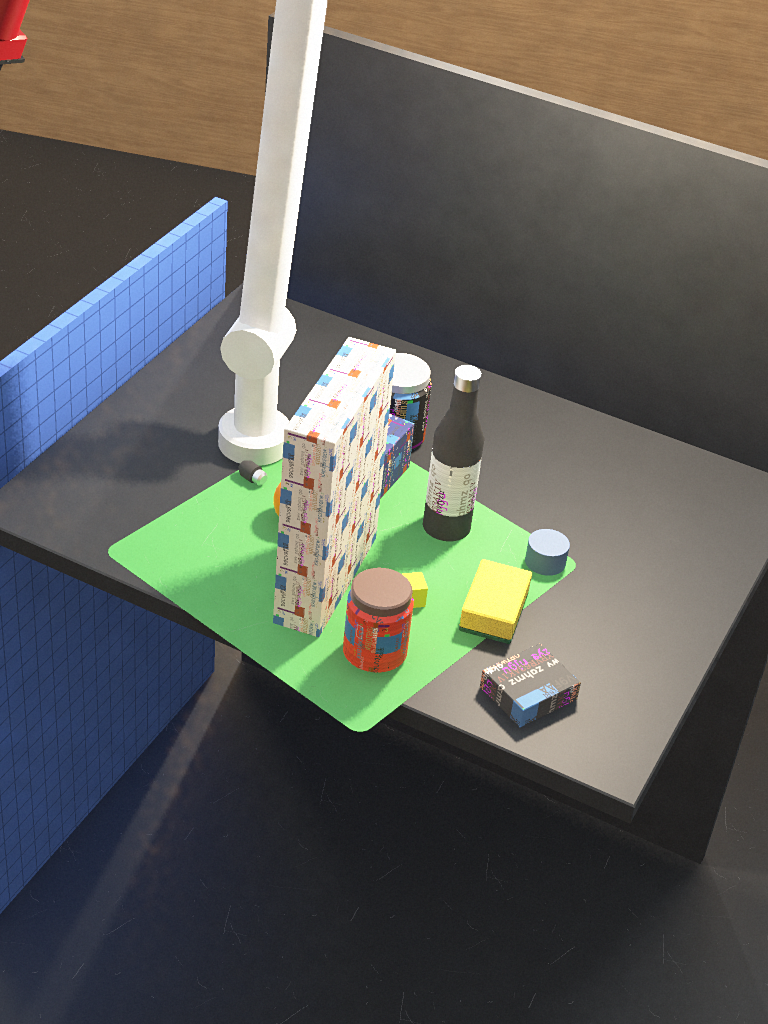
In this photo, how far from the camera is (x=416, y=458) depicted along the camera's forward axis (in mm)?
2197

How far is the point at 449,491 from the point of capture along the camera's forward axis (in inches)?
79.72

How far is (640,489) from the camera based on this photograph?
7.173 feet

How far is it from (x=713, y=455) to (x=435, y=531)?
43.0 centimetres

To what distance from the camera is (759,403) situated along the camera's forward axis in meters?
2.257

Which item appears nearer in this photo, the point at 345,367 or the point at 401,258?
the point at 345,367

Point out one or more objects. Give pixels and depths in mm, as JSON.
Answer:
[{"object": "box", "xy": [529, 685], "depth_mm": 1857}]

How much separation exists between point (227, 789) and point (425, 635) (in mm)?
994

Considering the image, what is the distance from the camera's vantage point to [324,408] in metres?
1.793

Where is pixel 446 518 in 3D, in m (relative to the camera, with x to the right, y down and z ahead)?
(0.076, 0.008, 2.052)

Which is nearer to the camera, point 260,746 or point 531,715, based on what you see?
point 531,715

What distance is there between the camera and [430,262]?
238.4 centimetres

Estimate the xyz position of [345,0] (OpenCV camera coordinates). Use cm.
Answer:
(-9.3, -123.0, 408.3)

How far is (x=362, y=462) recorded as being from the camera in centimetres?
188.8

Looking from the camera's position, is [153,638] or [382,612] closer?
[382,612]

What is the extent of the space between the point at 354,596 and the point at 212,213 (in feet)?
2.600

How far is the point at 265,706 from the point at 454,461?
1.106 metres

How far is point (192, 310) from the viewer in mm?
2456
